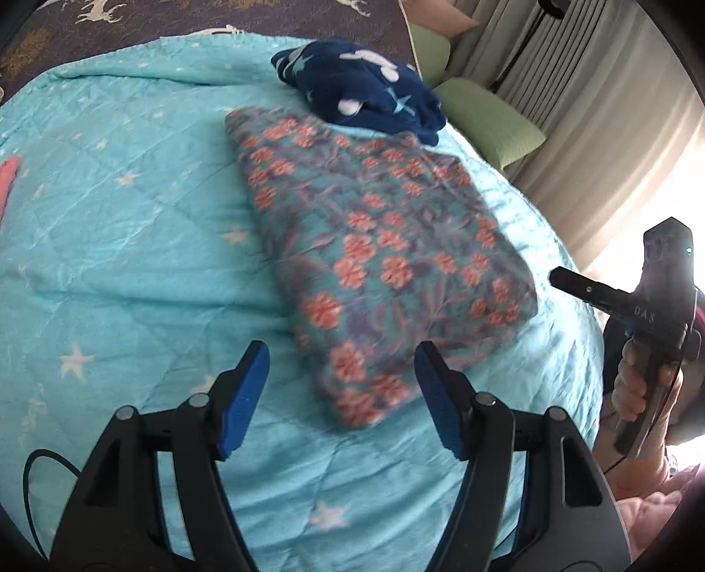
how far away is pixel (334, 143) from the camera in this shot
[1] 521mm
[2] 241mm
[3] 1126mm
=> 2
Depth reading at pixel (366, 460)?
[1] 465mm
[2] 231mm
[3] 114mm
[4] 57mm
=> 3
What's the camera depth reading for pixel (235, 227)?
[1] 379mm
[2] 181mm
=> 2
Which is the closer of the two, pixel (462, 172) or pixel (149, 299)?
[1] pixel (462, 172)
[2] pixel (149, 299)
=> 2
